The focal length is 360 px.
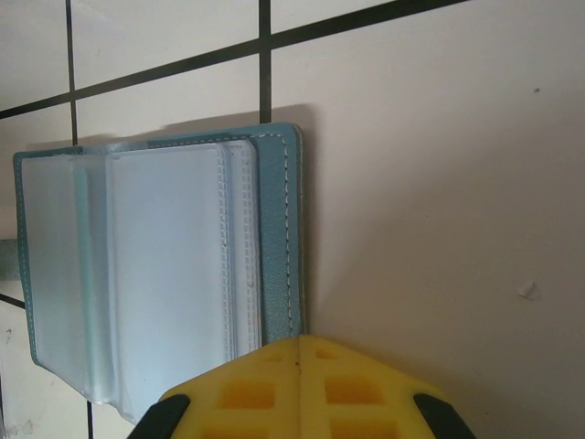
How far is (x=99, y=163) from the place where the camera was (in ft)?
0.43

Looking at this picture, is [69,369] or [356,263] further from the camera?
[69,369]

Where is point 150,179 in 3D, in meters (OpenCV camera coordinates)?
(-0.045, -0.014, 0.115)

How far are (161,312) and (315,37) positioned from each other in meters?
0.09

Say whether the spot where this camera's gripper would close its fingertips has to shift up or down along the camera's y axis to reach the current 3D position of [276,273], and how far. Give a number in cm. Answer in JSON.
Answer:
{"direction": "up", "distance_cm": 2.1}

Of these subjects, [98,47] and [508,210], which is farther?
[98,47]

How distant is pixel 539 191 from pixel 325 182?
44 millimetres

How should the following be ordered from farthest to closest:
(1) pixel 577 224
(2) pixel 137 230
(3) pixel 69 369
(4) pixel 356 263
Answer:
(3) pixel 69 369 → (2) pixel 137 230 → (4) pixel 356 263 → (1) pixel 577 224

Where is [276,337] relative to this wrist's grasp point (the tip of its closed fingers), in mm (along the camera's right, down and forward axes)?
(-6, -4, 3)

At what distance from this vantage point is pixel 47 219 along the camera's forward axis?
15.3cm

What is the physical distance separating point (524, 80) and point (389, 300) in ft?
0.17

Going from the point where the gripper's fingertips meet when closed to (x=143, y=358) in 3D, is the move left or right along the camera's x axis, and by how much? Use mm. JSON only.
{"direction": "left", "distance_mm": 53}

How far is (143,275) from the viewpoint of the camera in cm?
11.9

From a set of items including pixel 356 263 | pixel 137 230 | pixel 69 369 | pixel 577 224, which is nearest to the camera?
pixel 577 224

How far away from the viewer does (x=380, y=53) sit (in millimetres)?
80

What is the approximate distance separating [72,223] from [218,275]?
78mm

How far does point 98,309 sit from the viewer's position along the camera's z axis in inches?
5.37

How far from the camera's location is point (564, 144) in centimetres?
6.4

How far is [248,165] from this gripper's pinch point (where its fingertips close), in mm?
51

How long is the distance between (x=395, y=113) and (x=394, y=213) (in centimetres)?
2.2

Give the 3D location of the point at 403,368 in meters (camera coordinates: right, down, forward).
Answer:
(0.026, 0.033, 0.083)

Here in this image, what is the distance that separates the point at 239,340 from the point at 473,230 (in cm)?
6.5

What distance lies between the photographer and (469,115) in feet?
0.23

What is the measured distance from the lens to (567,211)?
64mm

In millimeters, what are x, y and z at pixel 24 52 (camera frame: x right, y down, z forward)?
(-126, -80, 169)

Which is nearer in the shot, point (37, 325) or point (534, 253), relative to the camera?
point (534, 253)

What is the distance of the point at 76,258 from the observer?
5.60 inches
